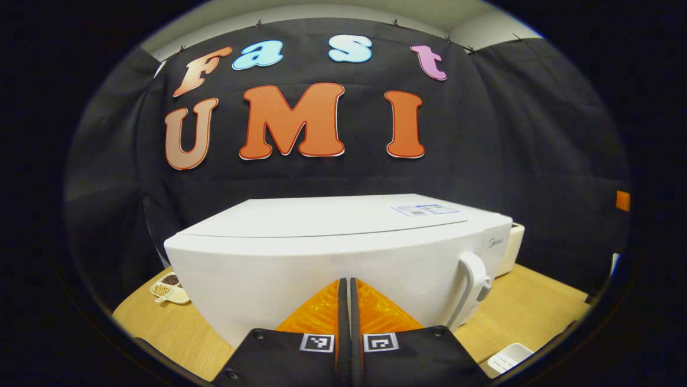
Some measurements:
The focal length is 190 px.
> Compare the depth of pixel (339, 128) and pixel (388, 327). Which is farther?
Pixel (339, 128)
> what is distance of pixel (349, 121) to the camera
(in metres)
0.580 meters
> How far off is pixel (361, 150) from whoever took this picture in metres?
0.596 meters
